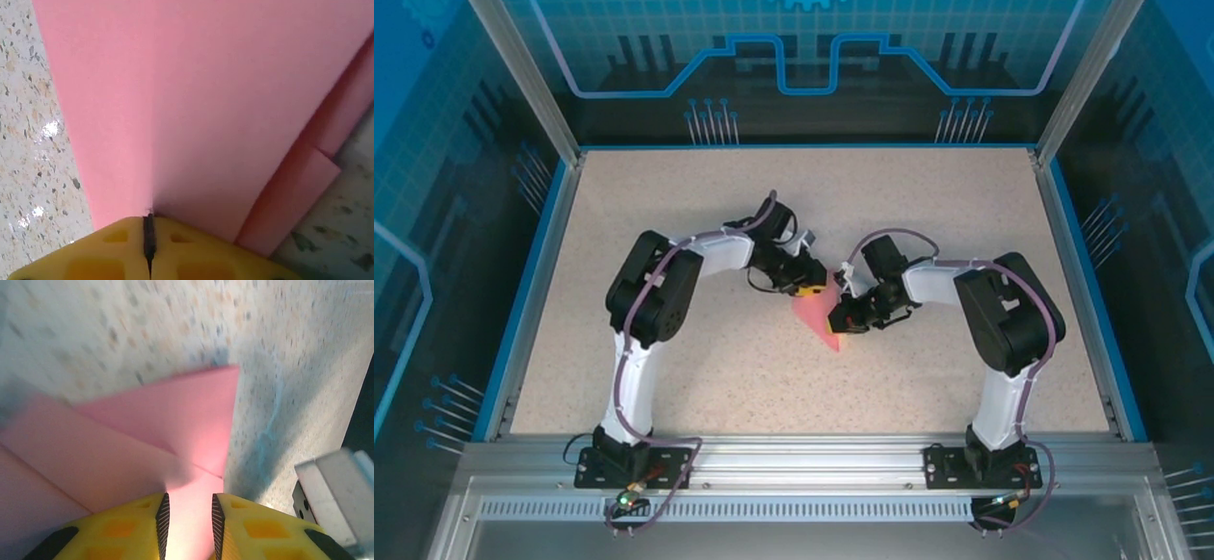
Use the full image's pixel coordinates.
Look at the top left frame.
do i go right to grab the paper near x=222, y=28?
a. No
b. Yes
b.
